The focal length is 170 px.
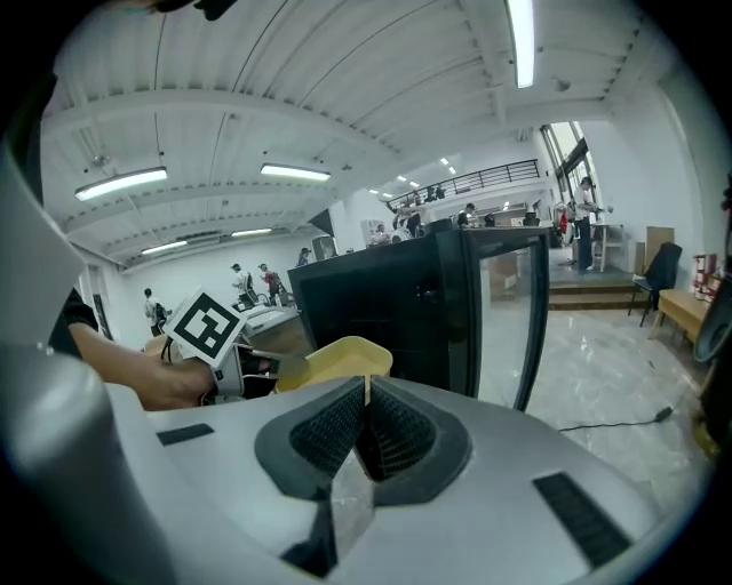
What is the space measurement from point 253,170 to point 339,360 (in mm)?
3375

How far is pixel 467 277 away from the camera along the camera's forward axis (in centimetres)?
17.7

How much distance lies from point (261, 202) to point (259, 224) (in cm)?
100.1

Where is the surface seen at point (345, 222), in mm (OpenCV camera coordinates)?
(-542, -1796, 4266)

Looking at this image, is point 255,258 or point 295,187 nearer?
point 295,187

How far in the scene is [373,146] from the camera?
7.430 ft

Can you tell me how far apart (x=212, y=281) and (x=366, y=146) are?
5.184 m

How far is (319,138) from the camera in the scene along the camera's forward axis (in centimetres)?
196.7

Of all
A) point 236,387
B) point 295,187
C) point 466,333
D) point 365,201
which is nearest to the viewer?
point 236,387

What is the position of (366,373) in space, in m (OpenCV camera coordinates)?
(-0.001, 0.138, 0.277)

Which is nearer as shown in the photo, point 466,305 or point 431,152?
point 466,305

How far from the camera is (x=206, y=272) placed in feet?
12.770

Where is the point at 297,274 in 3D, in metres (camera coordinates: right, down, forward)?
(-0.165, -0.040, 0.396)

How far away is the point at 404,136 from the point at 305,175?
1.748 metres

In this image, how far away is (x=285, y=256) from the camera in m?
5.173

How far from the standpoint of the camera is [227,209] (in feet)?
10.124

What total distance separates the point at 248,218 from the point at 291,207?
3.934 feet

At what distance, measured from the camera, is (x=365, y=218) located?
426.4 cm

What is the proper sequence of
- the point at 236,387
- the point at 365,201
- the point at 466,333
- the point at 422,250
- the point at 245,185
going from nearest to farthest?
1. the point at 236,387
2. the point at 466,333
3. the point at 422,250
4. the point at 245,185
5. the point at 365,201

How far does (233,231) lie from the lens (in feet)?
13.114

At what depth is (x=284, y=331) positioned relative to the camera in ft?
3.682

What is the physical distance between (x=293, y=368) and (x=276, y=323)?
1018mm

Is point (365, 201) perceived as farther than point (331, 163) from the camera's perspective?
Yes
